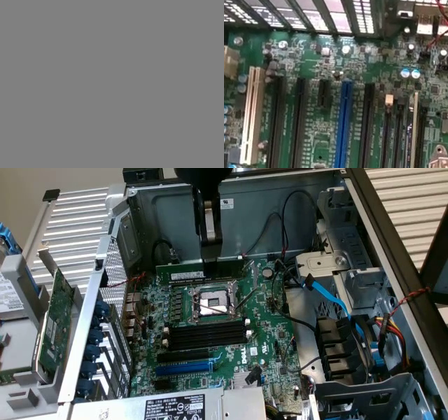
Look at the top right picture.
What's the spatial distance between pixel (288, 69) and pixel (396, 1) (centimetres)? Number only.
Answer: 11.5
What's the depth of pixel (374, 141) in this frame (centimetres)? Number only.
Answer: 27.4
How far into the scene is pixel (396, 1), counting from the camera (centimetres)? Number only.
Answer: 25.4
